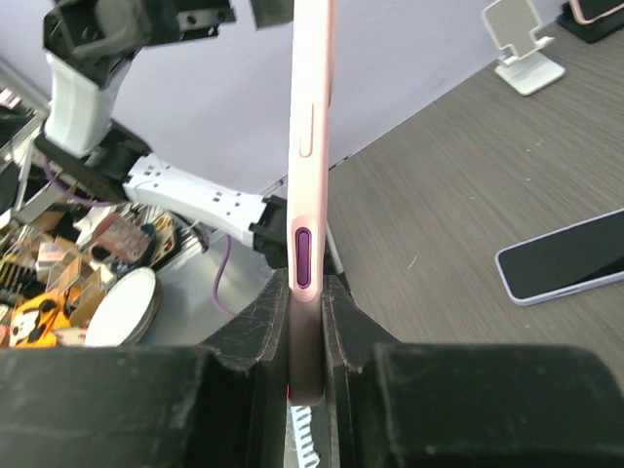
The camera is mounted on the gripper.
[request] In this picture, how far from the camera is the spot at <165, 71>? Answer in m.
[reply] 0.686
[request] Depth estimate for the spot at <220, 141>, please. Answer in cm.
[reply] 79.1
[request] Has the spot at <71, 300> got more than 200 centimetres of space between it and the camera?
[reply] yes
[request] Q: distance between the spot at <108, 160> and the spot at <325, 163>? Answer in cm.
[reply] 49.2
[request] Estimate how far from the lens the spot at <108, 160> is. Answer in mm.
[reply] 514
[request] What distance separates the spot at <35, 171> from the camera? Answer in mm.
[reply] 679
